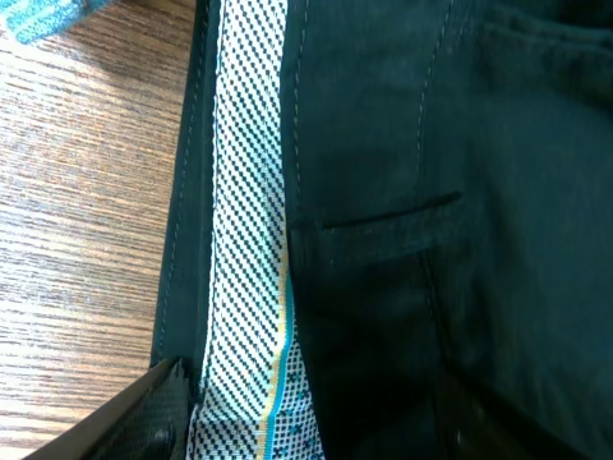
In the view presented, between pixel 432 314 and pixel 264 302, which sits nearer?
pixel 264 302

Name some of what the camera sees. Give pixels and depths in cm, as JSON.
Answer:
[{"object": "waistband", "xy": [244, 254], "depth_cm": 9.5}]

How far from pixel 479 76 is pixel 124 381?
0.144 meters

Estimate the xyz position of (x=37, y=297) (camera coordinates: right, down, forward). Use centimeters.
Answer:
(-7.4, 1.8, 11.5)

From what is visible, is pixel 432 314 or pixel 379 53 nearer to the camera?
pixel 379 53

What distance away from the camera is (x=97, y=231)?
0.375 ft

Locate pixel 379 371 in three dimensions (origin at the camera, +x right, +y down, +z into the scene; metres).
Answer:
(0.025, 0.047, 0.137)

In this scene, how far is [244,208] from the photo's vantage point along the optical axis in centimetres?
9.5

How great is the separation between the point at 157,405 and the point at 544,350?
0.469ft

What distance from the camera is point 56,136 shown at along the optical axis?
0.348 ft

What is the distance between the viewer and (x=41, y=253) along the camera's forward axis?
112 millimetres

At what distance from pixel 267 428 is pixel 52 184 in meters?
0.082

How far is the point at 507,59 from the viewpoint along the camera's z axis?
12.8 centimetres

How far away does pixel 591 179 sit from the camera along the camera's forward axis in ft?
0.476

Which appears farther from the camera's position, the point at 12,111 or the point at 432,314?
the point at 432,314

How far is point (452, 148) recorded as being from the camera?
13.0 centimetres

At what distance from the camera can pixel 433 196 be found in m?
0.132

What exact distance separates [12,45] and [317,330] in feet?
0.358
